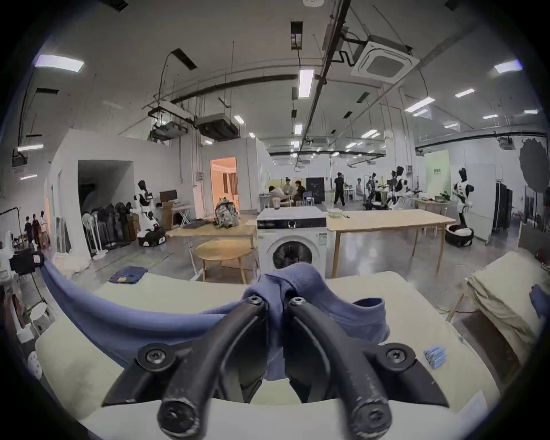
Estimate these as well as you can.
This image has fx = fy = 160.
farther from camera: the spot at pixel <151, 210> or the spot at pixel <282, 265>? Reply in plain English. The spot at pixel <151, 210> is further.
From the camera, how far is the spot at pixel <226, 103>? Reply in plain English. The depth is 6.0 m.
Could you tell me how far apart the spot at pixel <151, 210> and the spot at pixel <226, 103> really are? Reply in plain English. It comes to 5.9 m.
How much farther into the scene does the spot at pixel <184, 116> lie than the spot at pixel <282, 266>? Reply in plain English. The spot at pixel <184, 116> is 2.1 m farther back.
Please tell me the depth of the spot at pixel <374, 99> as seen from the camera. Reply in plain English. 5.3 m.
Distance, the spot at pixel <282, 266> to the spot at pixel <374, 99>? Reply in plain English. ~8.6 m
